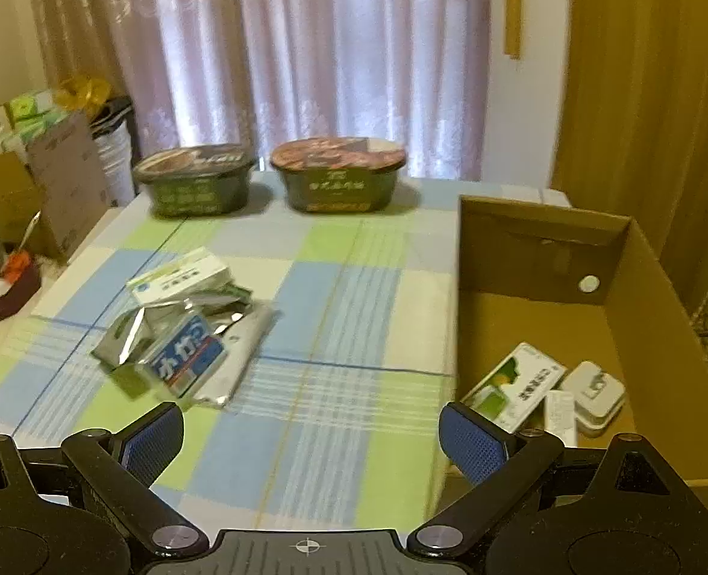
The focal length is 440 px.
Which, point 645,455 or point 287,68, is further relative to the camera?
point 287,68

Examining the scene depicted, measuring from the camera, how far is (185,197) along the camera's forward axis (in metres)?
0.684

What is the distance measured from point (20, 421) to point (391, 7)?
5.067 feet

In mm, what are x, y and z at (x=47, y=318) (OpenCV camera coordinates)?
(-422, 41, 519)

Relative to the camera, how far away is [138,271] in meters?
0.600

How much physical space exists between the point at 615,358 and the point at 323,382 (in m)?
0.336

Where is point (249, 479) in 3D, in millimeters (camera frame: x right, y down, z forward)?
(-88, 166, 357)

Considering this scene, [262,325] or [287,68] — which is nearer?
[262,325]

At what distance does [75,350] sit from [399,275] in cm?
42.5

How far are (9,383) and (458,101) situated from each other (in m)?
1.559

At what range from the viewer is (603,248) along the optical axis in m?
0.474

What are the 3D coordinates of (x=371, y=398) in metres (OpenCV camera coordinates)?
(0.018, 0.107, 0.431)

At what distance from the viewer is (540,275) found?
0.516 metres

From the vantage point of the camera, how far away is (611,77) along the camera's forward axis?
63.6 cm

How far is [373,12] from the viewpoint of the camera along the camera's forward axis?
4.446ft

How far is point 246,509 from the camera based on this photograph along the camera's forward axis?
0.333m

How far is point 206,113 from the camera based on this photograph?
1590 mm

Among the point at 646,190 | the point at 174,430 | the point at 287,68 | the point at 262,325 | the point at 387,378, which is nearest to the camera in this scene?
the point at 174,430

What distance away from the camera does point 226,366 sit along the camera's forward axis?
0.448 m

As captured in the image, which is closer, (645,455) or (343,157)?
(645,455)

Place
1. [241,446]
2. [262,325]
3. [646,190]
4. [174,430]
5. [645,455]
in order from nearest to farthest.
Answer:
[645,455] → [174,430] → [241,446] → [262,325] → [646,190]

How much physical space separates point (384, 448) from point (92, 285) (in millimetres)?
473

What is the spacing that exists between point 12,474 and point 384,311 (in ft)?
1.585
